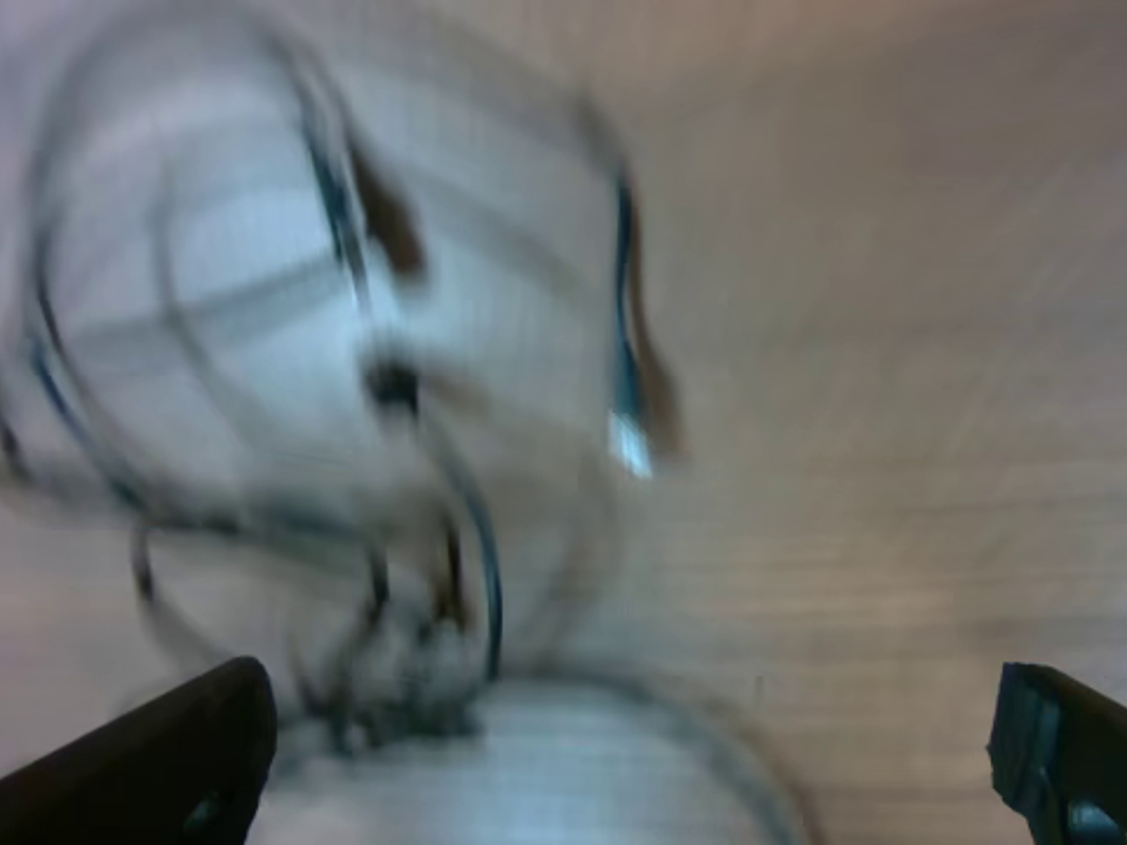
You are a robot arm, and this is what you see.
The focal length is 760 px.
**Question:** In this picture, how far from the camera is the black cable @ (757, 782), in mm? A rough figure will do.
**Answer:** Estimated at 217 mm.

